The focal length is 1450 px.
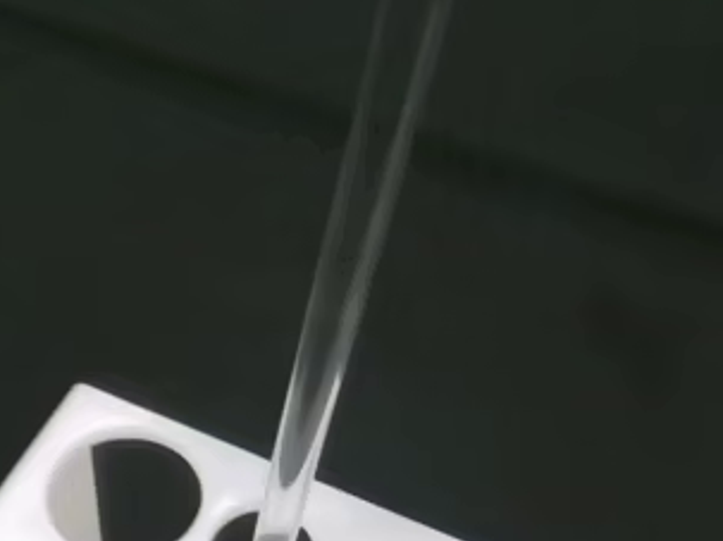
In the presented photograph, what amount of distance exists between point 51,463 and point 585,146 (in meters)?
0.258

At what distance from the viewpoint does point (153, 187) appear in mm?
468

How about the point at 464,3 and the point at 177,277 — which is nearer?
the point at 177,277

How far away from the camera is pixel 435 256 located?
0.460 meters

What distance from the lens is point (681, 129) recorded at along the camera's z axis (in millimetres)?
510

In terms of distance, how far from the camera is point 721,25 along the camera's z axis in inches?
21.66

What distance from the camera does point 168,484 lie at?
12.14 inches

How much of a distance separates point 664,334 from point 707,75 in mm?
126

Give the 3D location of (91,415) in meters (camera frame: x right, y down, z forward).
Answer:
(-0.057, 0.031, 0.308)

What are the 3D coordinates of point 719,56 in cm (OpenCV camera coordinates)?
(13.1, -7.9, 53.8)

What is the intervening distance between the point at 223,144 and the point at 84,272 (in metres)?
0.070

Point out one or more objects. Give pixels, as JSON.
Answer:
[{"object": "thin clear glass rod", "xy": [363, 215]}]

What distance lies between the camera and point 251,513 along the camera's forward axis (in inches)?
11.68

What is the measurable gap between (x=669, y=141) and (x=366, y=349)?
0.473ft

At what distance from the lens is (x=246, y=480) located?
300mm

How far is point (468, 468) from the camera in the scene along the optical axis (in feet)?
1.342

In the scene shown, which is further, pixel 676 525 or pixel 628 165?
pixel 628 165

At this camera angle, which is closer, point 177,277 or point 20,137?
point 177,277
